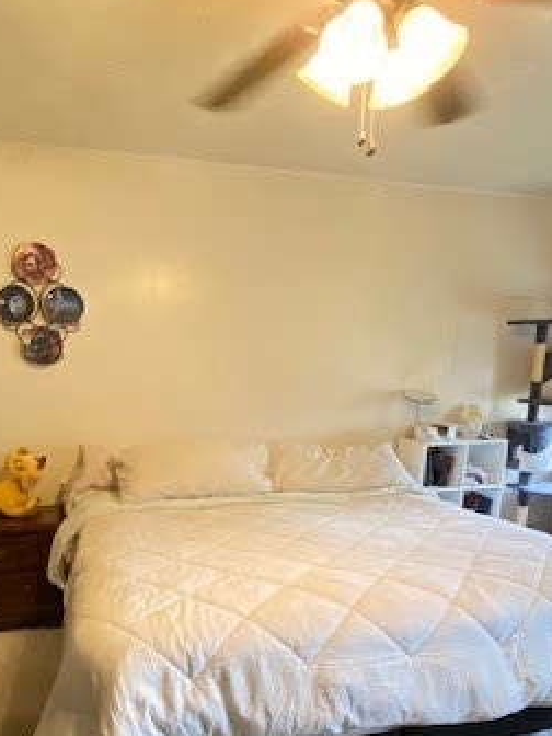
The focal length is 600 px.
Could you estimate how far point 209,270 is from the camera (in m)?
3.52

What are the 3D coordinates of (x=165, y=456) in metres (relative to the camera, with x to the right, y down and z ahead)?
(-0.56, 0.46, 3.00)

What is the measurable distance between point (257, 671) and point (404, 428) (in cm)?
266

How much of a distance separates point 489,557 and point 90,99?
7.70 feet

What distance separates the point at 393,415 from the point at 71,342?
1973 mm

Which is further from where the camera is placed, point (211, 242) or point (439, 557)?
point (211, 242)

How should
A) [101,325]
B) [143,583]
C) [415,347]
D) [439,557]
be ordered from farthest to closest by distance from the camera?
[415,347], [101,325], [439,557], [143,583]

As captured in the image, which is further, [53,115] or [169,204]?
[169,204]

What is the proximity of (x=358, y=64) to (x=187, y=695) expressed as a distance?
1.54m

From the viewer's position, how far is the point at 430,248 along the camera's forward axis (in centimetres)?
395

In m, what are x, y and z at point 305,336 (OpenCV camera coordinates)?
(0.17, -0.15, 3.70)

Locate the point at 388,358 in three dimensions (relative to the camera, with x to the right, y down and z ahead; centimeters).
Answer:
(69, -2, 387)

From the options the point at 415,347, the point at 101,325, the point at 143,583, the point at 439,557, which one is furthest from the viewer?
the point at 415,347

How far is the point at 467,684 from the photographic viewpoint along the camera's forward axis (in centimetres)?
152

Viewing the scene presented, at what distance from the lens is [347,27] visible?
1.53 metres

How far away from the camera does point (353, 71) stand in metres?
1.62

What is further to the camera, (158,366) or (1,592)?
(158,366)

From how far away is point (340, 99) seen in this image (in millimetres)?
1734

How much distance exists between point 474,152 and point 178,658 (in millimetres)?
2905

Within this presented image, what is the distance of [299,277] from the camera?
3.69 m

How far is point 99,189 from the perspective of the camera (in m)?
3.32

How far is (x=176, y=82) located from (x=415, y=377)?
2.19m

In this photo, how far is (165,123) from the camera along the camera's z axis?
2.96m
